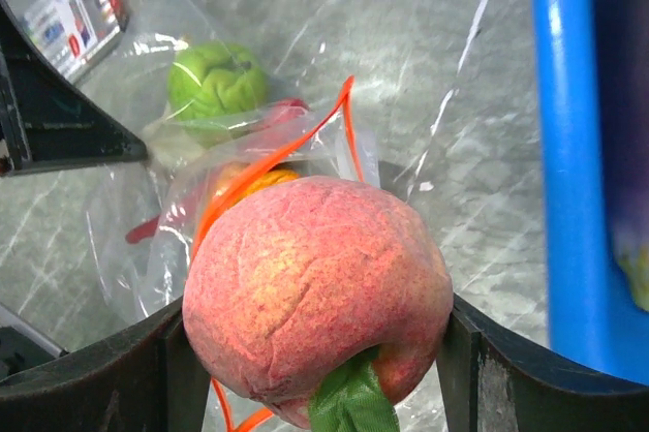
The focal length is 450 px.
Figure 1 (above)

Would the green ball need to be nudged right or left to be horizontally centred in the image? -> Right.
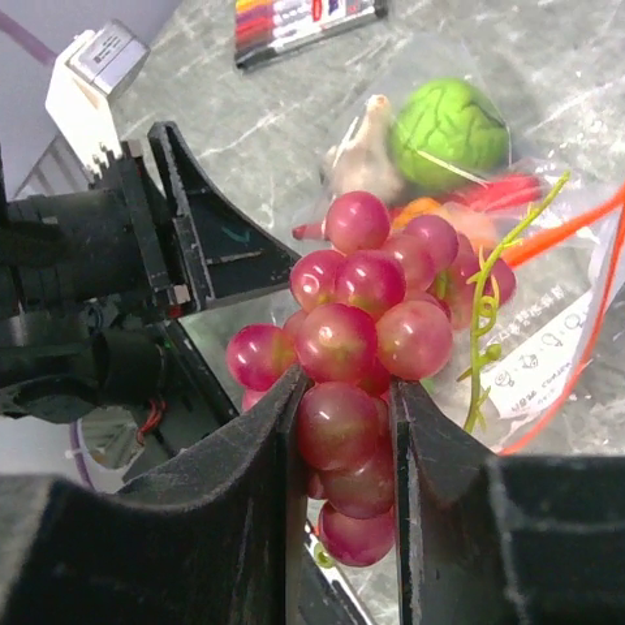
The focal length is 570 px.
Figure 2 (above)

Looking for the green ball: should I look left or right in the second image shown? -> Right.
